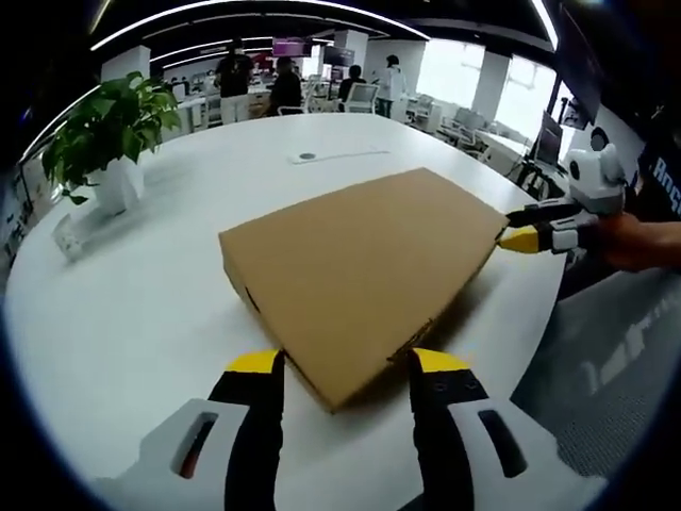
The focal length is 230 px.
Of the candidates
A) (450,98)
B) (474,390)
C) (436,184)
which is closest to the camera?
(474,390)

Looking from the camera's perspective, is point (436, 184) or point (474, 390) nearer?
point (474, 390)

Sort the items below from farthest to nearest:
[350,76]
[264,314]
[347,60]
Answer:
[347,60], [350,76], [264,314]

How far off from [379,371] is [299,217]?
0.14 m

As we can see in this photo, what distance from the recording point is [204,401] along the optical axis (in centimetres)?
5.7

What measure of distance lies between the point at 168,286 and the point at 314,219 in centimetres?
20.9

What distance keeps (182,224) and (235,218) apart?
101mm

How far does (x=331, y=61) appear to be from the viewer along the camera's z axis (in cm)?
269.8

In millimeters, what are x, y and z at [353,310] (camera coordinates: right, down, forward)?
(3, 33, 131)

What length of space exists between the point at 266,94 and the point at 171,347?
10.135 feet

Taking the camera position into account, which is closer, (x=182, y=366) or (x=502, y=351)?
(x=182, y=366)

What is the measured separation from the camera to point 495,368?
0.19 metres

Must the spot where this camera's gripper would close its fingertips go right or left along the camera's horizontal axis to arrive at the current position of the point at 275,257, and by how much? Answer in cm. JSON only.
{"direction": "left", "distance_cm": 5.0}

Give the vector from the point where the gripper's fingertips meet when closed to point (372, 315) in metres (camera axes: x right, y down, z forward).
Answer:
(0.017, -0.014, 0.005)

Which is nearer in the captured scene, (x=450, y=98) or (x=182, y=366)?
(x=182, y=366)

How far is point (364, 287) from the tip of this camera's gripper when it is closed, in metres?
0.04

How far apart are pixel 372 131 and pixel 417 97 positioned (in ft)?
14.39

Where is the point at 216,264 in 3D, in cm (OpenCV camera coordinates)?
(-16.8, 1.3, 25.0)

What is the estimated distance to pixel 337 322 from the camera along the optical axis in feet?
0.41

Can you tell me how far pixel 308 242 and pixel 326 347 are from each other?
3.29 inches

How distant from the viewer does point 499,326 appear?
23.1 cm

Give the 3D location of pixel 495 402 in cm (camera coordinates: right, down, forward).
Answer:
(5.2, 5.3, 5.4)

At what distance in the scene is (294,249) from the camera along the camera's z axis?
0.529 feet

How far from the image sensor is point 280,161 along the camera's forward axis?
481mm

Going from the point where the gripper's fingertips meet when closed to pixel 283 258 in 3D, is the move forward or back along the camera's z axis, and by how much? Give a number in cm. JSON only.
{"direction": "forward", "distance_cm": 3.0}

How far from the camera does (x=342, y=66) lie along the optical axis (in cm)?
288.1

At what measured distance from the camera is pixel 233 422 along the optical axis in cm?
5.0
